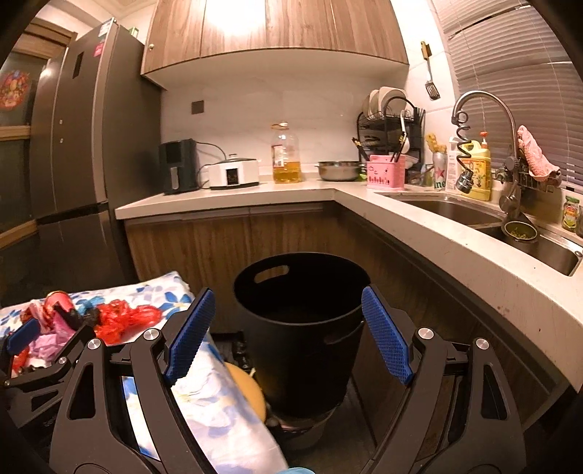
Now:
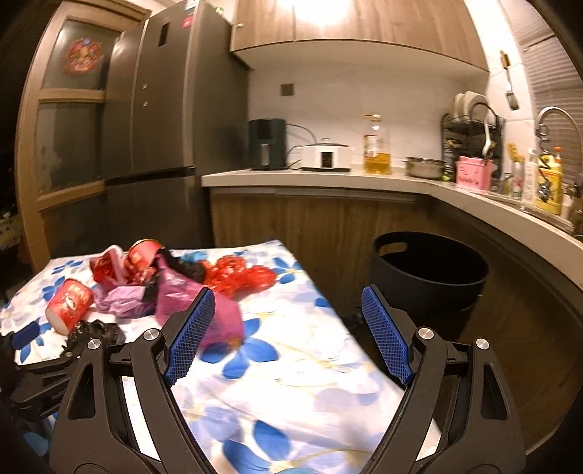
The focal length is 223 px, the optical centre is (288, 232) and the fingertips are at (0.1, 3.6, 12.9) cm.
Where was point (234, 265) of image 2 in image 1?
[117, 309]
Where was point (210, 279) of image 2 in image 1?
[98, 325]
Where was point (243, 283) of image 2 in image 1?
[129, 324]
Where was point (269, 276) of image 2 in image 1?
[155, 313]
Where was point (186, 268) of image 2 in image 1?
[78, 317]
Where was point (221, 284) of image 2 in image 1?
[107, 328]
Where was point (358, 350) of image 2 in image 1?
[218, 384]
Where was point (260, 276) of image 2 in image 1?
[146, 315]
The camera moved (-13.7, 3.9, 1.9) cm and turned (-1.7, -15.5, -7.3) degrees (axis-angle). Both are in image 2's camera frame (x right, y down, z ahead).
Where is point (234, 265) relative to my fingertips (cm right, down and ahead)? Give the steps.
In image 1: (117, 309)
Lens distortion: too large to triangulate
Depth ≈ 33.6 cm
Right of the camera ≈ -8.5 cm
Down from the camera ≈ 5.2 cm
Offset = (right, down, depth) - fingertips = (-8.5, 5.2, 33.6) - (0.1, 3.6, 12.9) = (-8.6, 1.6, 20.7) cm
Between the fingers? no
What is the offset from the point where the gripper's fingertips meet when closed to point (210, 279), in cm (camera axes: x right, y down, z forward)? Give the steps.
In image 1: (98, 325)
Lens distortion: too large to triangulate
Depth ≈ 31.9 cm
Right of the camera ≈ -11.9 cm
Down from the camera ≈ 7.3 cm
Offset = (right, down, depth) - fingertips = (-11.9, 7.3, 31.9) - (0.1, 3.6, 12.9) = (-12.0, 3.7, 19.0) cm
Between the fingers? no
